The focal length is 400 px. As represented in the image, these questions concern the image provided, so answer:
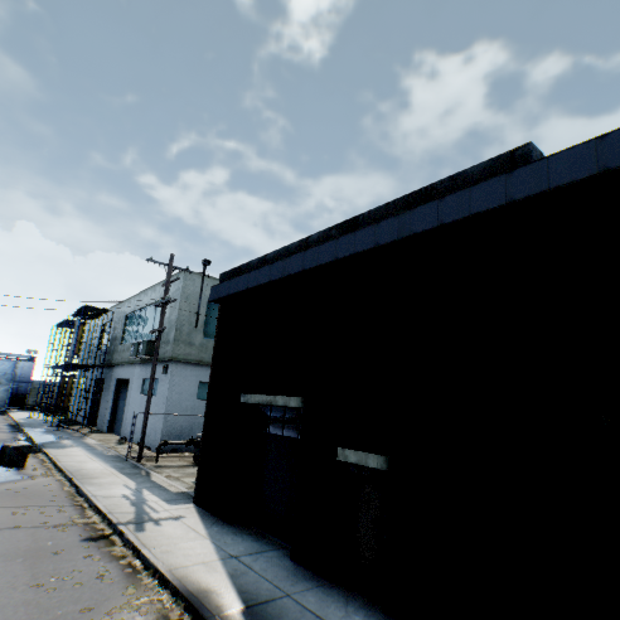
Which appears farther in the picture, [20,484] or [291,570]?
[20,484]

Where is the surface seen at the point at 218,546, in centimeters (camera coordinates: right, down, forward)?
(-198, 511, 856)

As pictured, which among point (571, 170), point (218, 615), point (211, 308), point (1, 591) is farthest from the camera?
point (211, 308)

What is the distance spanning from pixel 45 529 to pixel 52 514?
4.20ft

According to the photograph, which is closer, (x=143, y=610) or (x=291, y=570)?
(x=143, y=610)

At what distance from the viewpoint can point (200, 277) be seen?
23.4 meters

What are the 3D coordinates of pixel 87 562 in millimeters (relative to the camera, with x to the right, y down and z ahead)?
(-4318, 4914, 7715)

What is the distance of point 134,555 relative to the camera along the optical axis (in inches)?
319

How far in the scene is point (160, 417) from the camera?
844 inches

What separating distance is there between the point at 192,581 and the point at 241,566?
1086 mm

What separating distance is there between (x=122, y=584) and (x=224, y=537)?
2583mm

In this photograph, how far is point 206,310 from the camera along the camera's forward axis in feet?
77.2

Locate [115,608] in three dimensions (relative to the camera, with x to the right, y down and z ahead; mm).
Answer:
(-3018, 4624, 6133)

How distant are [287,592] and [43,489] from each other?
10.3m

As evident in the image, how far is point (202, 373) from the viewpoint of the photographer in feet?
74.7

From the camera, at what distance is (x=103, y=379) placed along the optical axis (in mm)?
35460

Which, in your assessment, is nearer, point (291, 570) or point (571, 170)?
point (571, 170)

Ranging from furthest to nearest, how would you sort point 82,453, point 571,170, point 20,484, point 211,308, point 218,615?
point 211,308, point 82,453, point 20,484, point 218,615, point 571,170

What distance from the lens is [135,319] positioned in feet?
95.3

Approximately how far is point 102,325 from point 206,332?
1471cm

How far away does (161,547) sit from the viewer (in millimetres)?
8242

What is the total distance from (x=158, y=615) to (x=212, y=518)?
4550 millimetres

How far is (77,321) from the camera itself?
30391 mm
